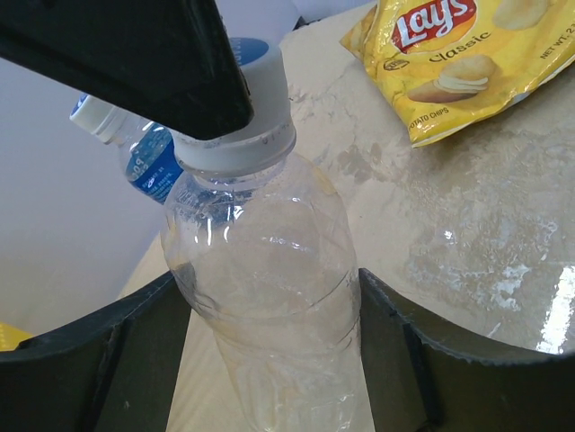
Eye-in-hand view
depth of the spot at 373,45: 36.8 cm
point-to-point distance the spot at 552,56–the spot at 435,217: 13.7 cm
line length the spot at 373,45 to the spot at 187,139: 35.0 cm
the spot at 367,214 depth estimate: 30.7 cm
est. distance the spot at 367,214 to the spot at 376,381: 20.6 cm
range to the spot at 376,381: 11.3 cm
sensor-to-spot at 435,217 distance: 26.5 cm
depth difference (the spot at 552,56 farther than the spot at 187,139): 16.6 cm
